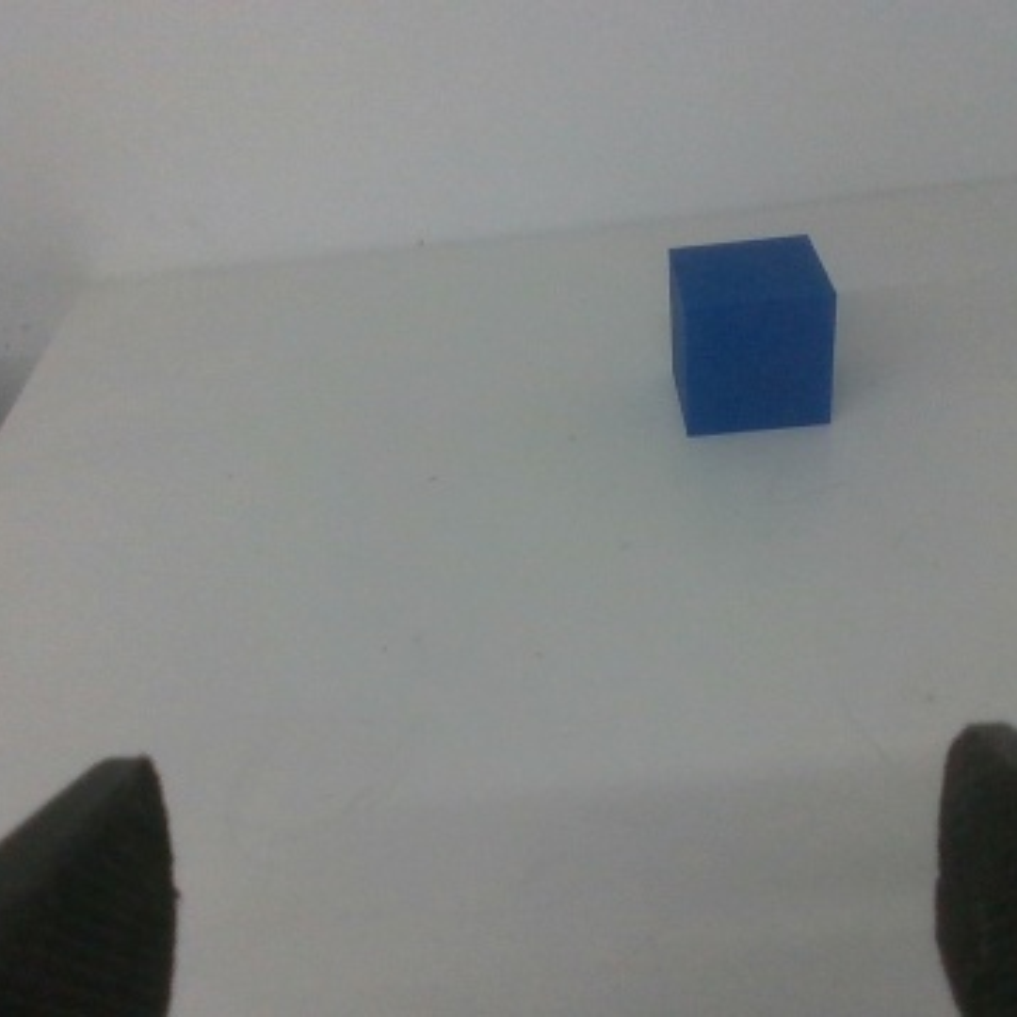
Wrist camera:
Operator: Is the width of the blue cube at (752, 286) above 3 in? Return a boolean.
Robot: False
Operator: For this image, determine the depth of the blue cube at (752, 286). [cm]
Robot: ~42.6 cm
